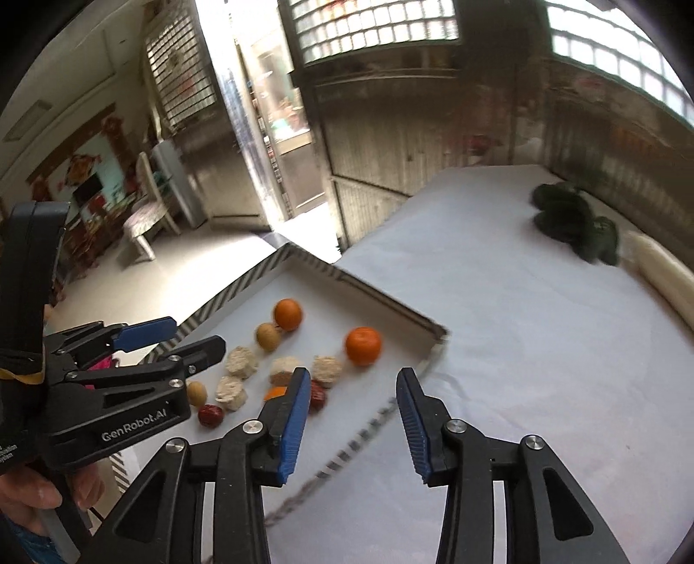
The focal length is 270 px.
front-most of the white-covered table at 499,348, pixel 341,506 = Pixel 341,506.
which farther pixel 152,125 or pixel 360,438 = Pixel 152,125.
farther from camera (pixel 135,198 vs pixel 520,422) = Pixel 135,198.
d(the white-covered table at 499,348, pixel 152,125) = 472.4 cm.
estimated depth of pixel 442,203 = 39.4 cm.
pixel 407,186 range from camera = 79.6 cm.
